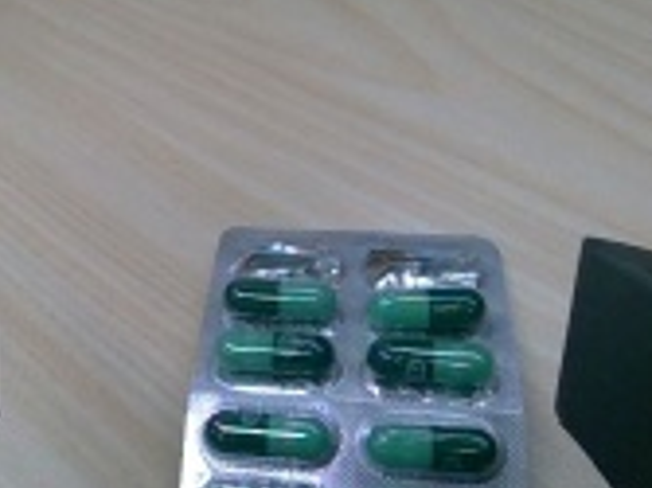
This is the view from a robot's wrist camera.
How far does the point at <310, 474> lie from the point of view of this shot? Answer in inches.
Around 5.5 in.

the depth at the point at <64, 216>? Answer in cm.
Around 18.0 cm.

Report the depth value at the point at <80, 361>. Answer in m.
Around 0.162 m.

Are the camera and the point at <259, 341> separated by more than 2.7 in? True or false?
True.

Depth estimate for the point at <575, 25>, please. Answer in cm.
Around 21.1 cm.

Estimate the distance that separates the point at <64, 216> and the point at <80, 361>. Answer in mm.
Around 36 mm.

